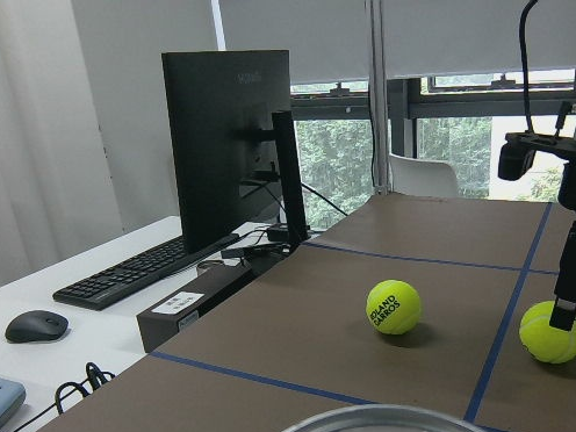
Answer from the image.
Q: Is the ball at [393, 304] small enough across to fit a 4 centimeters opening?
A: No
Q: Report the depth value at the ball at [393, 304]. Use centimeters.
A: That's 65.0 centimeters.
